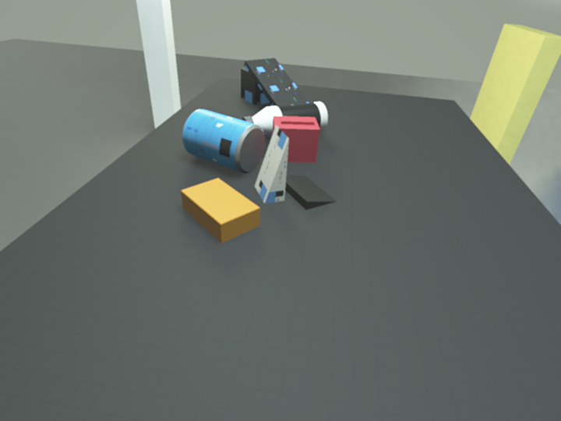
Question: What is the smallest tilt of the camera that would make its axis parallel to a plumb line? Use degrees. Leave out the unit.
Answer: 56

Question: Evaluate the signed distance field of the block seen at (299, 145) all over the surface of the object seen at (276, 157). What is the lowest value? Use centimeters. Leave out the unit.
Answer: 7

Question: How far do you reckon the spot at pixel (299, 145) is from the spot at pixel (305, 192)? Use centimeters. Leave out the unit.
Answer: 11

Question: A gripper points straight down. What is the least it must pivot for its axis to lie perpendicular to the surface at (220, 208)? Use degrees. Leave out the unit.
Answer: 0

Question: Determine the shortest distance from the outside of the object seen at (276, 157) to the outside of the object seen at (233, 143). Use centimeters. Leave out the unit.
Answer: 3

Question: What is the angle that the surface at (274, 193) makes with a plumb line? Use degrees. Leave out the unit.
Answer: 0

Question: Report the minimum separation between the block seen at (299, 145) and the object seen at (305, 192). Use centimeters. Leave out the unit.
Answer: 5

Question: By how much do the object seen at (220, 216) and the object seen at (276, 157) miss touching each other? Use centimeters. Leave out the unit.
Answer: 4

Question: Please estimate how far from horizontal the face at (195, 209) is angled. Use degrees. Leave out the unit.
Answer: 89

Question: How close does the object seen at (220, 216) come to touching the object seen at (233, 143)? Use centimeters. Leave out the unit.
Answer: 5

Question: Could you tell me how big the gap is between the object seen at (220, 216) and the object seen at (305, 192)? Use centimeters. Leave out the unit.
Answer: 7

